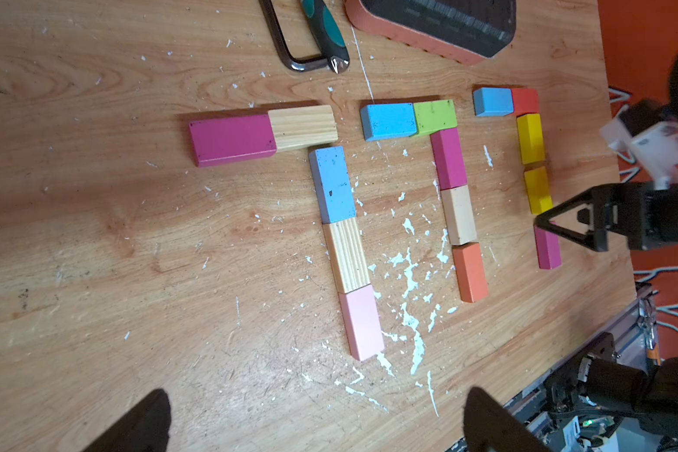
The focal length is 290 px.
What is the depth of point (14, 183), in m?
0.17
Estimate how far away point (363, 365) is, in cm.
27.9
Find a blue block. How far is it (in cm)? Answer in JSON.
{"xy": [389, 122], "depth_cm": 28.5}
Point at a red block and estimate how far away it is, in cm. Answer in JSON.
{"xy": [525, 96], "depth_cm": 39.7}
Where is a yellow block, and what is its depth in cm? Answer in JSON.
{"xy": [531, 138], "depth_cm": 39.3}
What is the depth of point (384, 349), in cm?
29.0
